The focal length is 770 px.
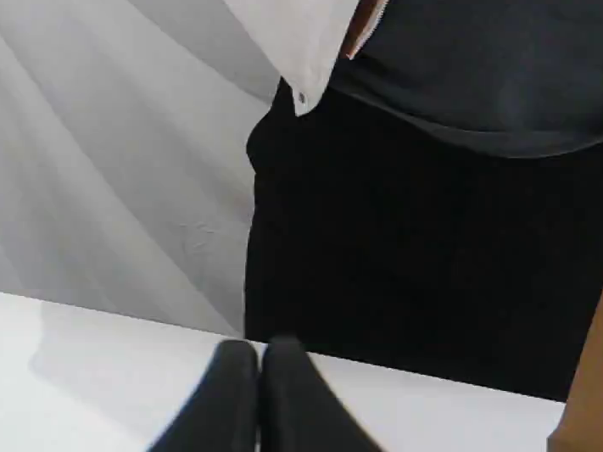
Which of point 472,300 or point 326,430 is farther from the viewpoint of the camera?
point 472,300

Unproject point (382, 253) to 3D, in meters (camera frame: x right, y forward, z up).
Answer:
(0.080, 0.773, -0.027)

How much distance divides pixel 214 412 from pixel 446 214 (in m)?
0.681

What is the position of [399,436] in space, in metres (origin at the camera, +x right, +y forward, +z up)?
(0.074, 0.589, -0.159)

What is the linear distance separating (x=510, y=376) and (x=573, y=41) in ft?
1.073

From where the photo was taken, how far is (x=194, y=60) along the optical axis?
1.118 m

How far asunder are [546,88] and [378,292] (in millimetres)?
250

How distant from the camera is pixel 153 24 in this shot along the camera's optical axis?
3.702 ft

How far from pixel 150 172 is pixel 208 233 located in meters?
0.127

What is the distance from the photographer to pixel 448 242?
759 mm

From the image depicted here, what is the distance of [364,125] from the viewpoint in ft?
2.480

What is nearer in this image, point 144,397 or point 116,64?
point 144,397

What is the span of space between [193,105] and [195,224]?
0.177 meters

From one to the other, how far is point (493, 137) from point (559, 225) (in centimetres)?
12.7

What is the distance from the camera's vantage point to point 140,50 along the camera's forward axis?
1.141 meters

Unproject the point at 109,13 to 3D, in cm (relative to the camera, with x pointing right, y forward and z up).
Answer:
(-28.2, 114.4, 31.0)

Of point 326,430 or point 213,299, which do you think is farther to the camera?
point 213,299

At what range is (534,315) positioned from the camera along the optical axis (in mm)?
770

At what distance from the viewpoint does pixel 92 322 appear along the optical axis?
2.194ft

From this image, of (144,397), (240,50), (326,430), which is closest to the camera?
(326,430)

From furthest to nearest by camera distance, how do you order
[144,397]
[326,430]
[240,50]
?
[240,50] → [144,397] → [326,430]

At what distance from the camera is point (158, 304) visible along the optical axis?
3.954 ft

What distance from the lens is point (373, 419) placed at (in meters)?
0.602
